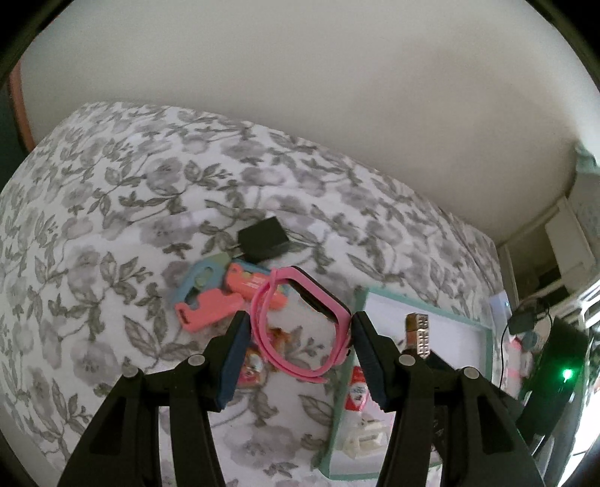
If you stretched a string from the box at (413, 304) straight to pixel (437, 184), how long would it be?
340 mm

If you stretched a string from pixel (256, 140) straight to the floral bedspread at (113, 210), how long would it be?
274 mm

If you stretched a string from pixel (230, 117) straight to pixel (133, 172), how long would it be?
230 mm

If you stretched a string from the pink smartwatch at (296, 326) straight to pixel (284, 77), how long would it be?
432 mm

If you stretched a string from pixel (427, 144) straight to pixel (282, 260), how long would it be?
391 mm

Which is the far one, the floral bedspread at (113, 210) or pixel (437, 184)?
pixel (437, 184)

